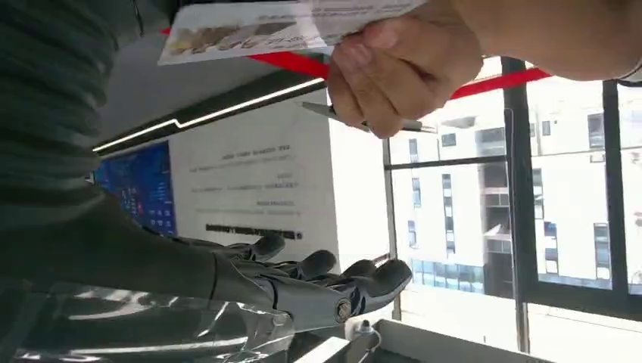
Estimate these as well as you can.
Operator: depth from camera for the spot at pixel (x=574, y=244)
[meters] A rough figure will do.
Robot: 2.50 m
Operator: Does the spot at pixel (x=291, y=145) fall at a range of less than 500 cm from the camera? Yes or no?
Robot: yes
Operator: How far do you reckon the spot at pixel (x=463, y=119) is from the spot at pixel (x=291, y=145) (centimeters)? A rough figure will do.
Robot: 163 cm
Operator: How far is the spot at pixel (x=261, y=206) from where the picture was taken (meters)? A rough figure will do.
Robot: 3.02 m
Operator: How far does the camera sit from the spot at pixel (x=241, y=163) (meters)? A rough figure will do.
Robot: 3.15 m
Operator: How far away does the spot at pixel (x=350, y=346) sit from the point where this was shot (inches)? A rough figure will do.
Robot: 102 in
